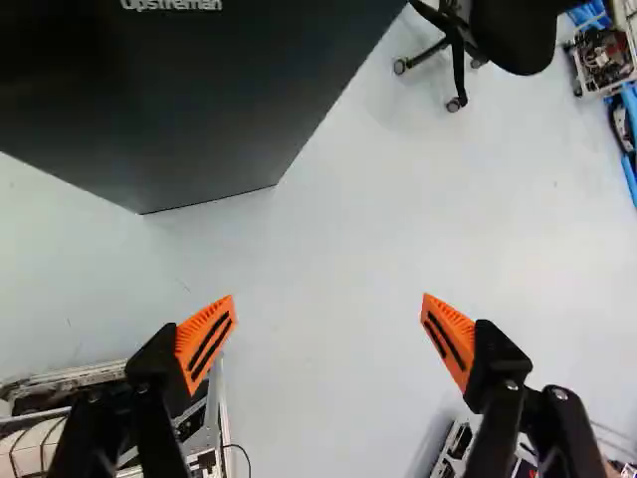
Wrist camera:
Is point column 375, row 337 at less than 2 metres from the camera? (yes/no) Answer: yes
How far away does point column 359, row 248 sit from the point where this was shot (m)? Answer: 1.082 metres
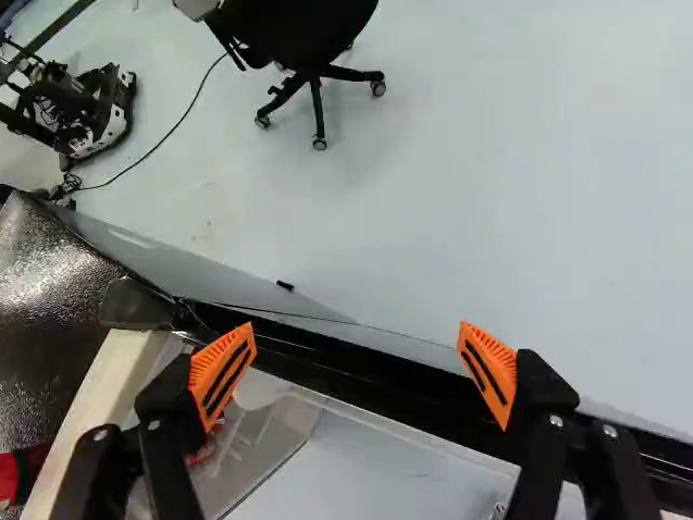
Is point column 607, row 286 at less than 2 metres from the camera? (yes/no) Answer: yes
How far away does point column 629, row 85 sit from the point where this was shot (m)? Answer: 0.956 metres
